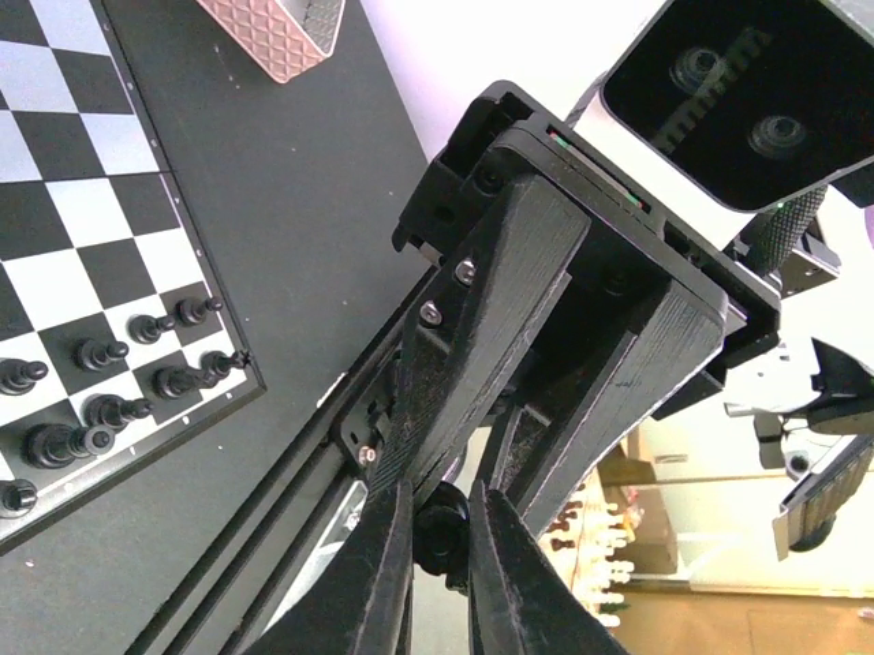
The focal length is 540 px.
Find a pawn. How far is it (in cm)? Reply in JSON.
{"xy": [193, 310], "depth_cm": 29.2}
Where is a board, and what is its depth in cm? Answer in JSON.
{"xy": [101, 244], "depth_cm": 26.1}
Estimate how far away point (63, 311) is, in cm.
24.0
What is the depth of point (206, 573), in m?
0.292
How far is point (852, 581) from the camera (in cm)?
269.0
